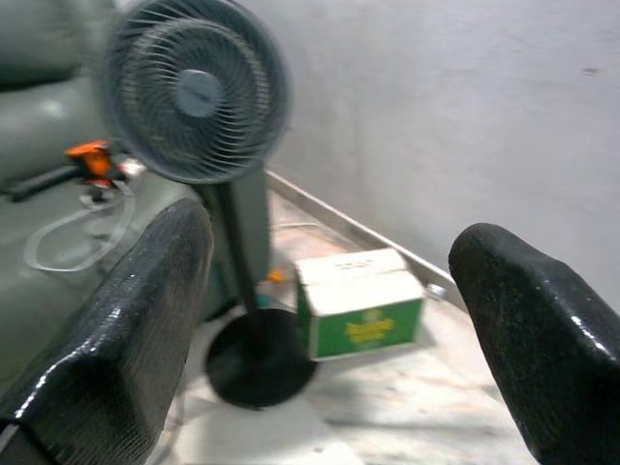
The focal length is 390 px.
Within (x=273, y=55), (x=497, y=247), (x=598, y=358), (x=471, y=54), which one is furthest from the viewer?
(x=471, y=54)

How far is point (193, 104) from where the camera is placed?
54.3 centimetres

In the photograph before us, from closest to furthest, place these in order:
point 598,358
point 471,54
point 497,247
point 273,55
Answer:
point 598,358 < point 497,247 < point 273,55 < point 471,54

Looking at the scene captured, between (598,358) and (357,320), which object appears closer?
(598,358)

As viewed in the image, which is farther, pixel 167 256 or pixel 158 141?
pixel 158 141

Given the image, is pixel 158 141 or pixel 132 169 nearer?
pixel 158 141

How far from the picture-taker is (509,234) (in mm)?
88

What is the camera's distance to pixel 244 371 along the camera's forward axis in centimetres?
96.1

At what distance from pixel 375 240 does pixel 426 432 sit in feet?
1.914

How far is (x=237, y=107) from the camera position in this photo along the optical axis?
570mm

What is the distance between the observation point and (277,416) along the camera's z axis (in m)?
0.892

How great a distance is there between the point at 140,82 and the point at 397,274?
0.711 metres

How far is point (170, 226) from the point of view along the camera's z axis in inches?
3.32

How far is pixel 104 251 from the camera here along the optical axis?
2.498 ft

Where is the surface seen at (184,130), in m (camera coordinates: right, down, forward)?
(-0.183, -0.142, 0.565)

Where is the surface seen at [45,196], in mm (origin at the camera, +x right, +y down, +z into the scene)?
(-650, -80, 953)

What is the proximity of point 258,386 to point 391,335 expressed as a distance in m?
0.348

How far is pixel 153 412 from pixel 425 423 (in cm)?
93.5

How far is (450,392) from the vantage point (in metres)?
0.919

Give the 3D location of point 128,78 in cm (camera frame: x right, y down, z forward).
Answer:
(-24.9, -20.4, 53.3)

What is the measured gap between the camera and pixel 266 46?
55.2cm

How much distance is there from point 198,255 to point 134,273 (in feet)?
0.075

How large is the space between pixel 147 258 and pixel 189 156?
0.539m
